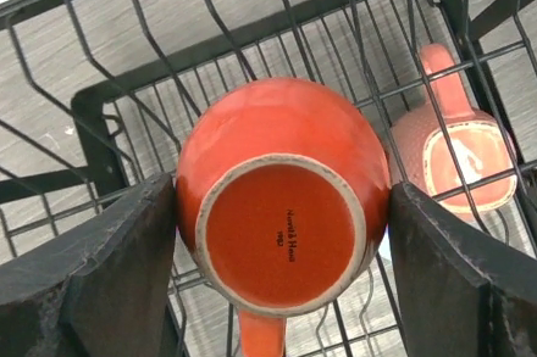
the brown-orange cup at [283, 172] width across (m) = 0.055
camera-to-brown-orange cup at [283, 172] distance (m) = 0.118
